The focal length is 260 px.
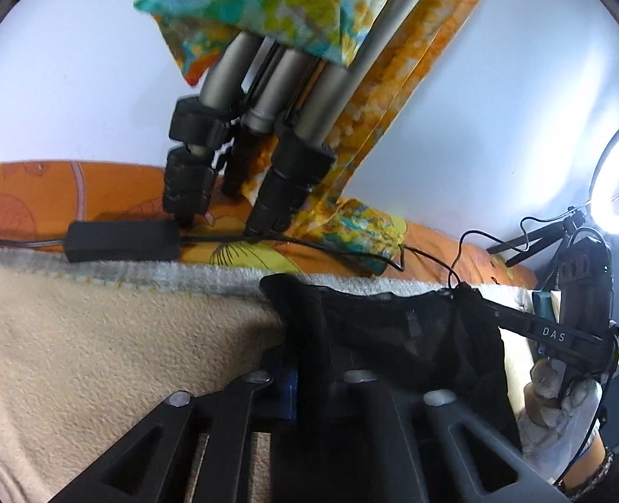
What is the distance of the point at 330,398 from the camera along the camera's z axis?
0.068 metres

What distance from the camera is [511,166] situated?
0.203 metres

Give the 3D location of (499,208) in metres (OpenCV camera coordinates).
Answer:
(0.235, -0.055, 0.257)

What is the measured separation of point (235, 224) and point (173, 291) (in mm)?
60

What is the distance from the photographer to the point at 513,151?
0.188 metres

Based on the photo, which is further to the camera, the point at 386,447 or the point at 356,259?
the point at 356,259

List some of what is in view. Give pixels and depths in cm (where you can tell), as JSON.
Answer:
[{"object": "black power adapter", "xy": [122, 240], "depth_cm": 10.3}, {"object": "small black mesh garment", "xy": [397, 337]}, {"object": "floral cloth", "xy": [271, 9]}, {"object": "beige blanket", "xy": [102, 337], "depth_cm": 7.6}]

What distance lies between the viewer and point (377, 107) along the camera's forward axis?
10.9 cm

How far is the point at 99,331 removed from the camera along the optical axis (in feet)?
0.252

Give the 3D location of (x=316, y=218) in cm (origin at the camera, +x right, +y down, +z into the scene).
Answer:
(0.4, -2.1, 16.4)

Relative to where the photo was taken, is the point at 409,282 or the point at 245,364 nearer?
the point at 245,364

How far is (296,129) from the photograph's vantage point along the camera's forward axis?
102mm

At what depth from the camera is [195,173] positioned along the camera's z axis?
0.105m

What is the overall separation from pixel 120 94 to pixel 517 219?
1.464ft

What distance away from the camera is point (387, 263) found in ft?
0.575

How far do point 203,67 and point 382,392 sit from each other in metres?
0.123

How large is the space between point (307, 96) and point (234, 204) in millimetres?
88

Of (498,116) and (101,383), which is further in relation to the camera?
(498,116)
